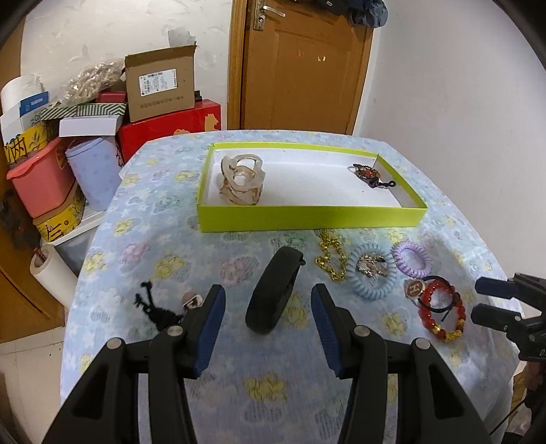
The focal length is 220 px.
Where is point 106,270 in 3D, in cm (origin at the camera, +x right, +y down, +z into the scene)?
(-15.9, 4.4, 15.7)

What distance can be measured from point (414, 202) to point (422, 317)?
167mm

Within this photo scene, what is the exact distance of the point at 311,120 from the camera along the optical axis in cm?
114.9

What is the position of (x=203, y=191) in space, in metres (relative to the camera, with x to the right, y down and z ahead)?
(-0.074, -0.033, 0.222)

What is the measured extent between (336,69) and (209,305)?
4.377 ft

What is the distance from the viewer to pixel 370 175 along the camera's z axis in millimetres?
303

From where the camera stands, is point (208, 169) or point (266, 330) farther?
point (208, 169)

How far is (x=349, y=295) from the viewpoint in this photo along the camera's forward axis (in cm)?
16.9

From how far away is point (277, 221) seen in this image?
0.208m

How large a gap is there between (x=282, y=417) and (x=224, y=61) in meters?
1.058

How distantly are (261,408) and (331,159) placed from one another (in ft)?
1.106

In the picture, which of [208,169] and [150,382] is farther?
[208,169]

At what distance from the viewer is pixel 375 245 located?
187 millimetres

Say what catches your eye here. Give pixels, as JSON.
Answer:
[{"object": "pink tub", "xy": [42, 181]}, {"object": "black band", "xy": [270, 290]}]

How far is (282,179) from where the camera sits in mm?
288

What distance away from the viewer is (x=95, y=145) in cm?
45.7

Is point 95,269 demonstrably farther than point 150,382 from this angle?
Yes

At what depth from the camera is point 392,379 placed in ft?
0.367
